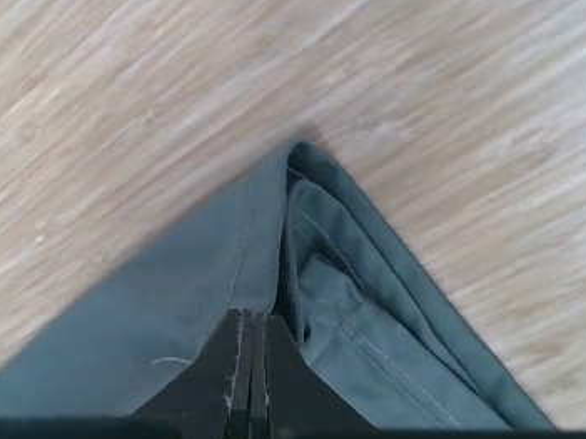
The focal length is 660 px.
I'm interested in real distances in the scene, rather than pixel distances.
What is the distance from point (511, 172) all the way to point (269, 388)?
0.475 feet

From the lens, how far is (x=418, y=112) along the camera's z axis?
21.7cm

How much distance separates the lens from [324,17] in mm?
219

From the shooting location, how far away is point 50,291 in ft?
0.914

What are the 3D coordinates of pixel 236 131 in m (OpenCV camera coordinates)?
(-0.021, -0.032, 0.237)

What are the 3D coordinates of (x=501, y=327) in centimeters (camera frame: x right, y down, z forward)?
(7.1, 3.7, 22.5)

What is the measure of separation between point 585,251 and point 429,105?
0.068m

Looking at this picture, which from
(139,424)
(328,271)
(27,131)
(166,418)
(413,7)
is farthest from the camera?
(27,131)

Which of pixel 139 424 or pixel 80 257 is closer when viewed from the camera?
pixel 139 424

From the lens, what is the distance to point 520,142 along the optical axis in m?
0.210

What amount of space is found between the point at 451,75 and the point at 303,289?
0.294 feet

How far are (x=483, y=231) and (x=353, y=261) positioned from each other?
4.5cm

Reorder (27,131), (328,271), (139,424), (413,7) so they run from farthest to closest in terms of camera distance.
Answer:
(27,131), (328,271), (413,7), (139,424)

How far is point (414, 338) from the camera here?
23.4 centimetres

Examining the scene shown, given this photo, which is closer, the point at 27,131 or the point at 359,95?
the point at 359,95

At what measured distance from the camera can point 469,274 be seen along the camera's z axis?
0.224 metres

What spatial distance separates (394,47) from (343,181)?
0.154ft

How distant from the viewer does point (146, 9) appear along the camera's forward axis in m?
0.236

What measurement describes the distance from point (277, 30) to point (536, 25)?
0.268ft

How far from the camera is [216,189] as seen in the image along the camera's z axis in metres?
0.244

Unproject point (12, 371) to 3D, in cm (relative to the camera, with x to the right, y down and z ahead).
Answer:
(-13.1, 7.1, 29.6)

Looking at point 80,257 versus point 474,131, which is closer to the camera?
point 474,131

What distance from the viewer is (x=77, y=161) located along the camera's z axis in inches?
10.20
